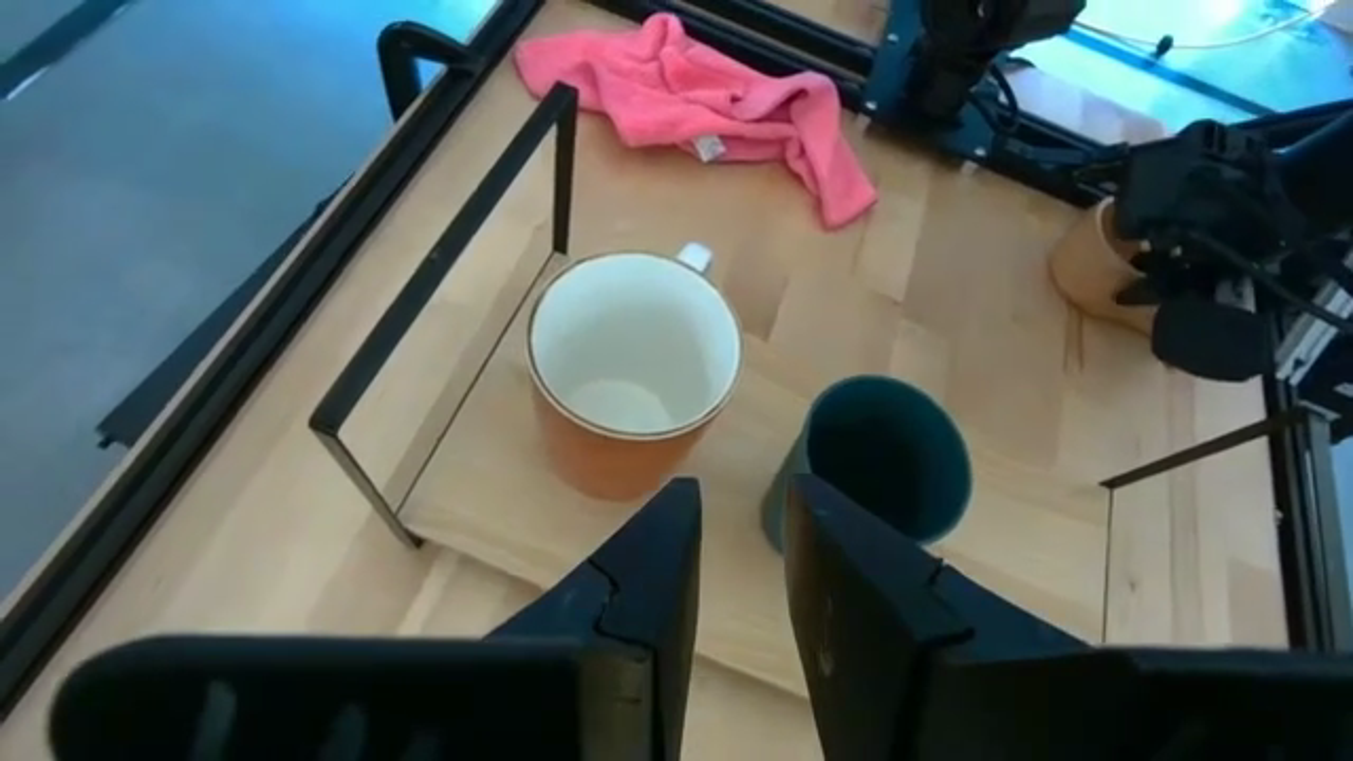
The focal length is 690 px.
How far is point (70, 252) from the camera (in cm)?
132.4
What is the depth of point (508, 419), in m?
0.393
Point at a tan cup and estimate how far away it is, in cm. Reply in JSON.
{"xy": [637, 337], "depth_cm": 29.8}
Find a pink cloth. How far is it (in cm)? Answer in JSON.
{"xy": [679, 96], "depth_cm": 56.5}
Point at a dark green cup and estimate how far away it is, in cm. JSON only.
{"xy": [880, 444], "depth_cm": 36.1}
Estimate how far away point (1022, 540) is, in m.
0.428
